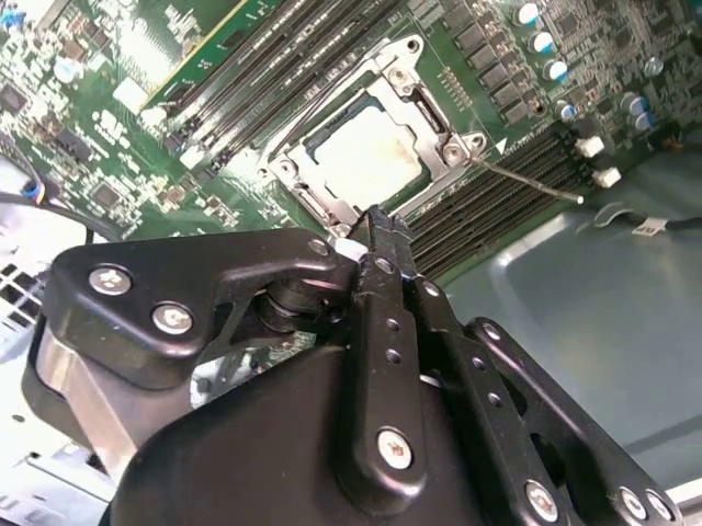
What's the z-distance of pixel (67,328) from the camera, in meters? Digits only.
0.065
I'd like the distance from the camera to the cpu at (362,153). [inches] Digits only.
8.3
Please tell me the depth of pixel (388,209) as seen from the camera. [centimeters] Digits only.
23.3
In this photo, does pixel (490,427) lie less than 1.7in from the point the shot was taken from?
nope
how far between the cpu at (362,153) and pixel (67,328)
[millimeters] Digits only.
166
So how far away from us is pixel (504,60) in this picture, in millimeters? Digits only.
196
